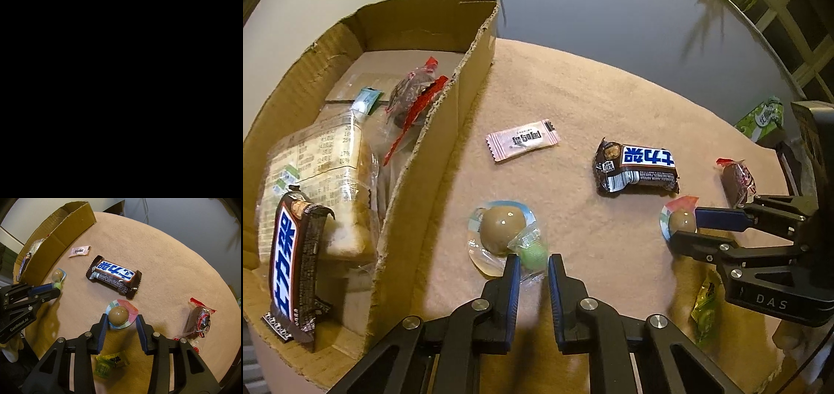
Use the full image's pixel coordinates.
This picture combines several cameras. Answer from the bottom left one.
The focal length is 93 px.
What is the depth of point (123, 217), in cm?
16.5
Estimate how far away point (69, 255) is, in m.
0.16
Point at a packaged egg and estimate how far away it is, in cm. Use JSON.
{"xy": [119, 316], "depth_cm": 11.3}
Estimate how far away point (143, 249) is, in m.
0.14
